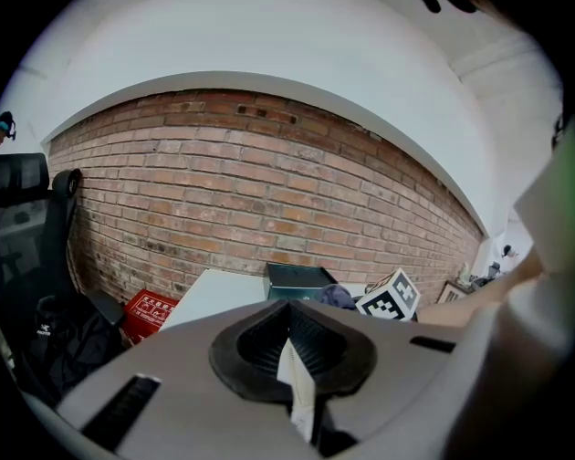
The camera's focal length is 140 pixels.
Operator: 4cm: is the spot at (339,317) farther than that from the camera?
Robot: Yes.
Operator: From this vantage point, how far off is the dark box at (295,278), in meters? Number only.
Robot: 0.454
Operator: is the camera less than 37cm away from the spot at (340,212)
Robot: No.
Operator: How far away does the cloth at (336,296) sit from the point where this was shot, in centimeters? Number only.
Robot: 27.6
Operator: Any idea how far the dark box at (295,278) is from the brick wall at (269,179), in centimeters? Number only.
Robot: 35.9
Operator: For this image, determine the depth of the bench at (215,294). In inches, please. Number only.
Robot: 15.2
